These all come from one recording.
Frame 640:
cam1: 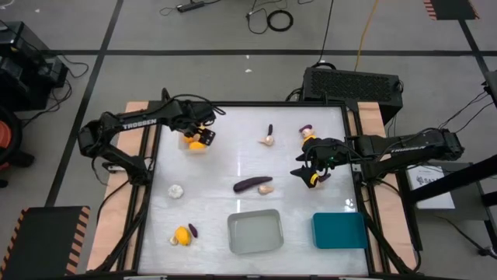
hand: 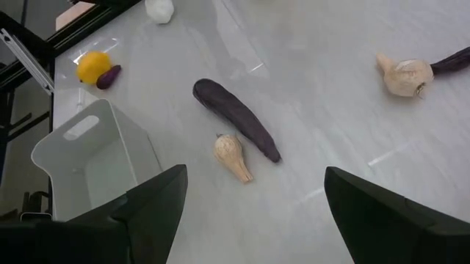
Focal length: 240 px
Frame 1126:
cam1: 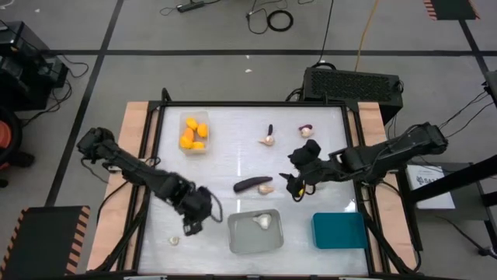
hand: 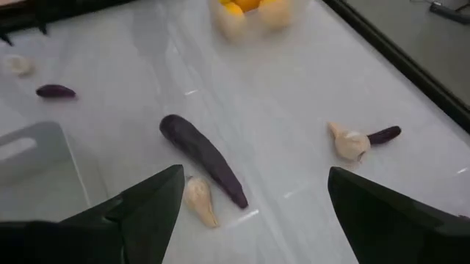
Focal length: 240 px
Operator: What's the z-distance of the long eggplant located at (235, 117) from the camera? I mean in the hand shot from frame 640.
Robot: Depth: 30.9 cm.
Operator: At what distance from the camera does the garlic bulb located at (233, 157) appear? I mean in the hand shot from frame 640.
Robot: About 29.0 cm.
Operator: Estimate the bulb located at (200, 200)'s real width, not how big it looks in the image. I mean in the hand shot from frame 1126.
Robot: I'd say 3.0 cm.
